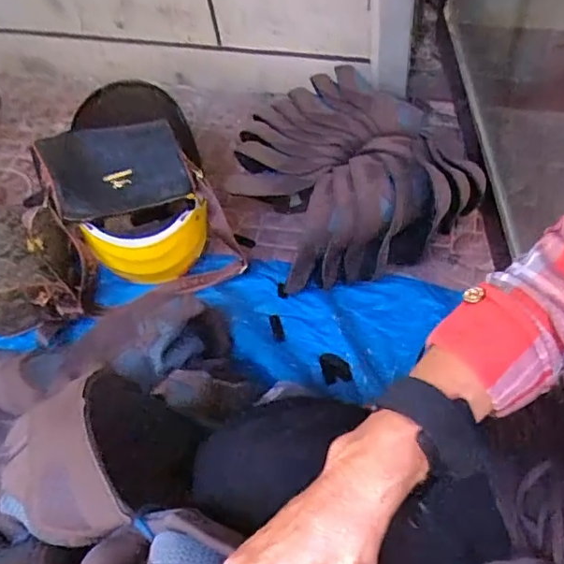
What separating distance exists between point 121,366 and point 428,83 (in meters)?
0.925

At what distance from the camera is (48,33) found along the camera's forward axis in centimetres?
129.8

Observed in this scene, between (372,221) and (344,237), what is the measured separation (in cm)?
5.8

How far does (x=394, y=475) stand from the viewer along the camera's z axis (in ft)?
0.818

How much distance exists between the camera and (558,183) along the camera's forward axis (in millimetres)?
1032

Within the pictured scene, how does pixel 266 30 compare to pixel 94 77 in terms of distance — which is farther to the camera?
pixel 94 77

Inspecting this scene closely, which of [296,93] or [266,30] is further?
[266,30]

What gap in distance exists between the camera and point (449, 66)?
4.175 ft

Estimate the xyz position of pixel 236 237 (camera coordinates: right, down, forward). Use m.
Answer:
(-0.082, -0.083, 1.052)

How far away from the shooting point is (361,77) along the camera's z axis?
113.2 cm

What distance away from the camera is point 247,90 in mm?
1312

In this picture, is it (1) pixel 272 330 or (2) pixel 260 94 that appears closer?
(1) pixel 272 330

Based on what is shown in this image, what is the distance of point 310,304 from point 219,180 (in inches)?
19.71

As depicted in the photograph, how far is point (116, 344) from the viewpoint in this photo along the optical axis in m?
0.769

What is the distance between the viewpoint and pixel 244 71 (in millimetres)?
1268

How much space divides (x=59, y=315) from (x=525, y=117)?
3.060ft

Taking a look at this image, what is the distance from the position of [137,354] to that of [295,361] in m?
0.250

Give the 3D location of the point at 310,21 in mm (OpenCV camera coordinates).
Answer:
(70, -553, 1187)

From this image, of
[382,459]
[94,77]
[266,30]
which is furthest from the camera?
[94,77]

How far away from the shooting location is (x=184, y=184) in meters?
0.936

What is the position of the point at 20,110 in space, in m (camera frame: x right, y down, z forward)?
(-0.587, -0.386, 1.350)

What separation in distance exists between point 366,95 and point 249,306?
0.472 m

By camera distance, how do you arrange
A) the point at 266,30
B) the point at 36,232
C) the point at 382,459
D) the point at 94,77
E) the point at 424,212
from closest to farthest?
the point at 382,459
the point at 424,212
the point at 36,232
the point at 266,30
the point at 94,77
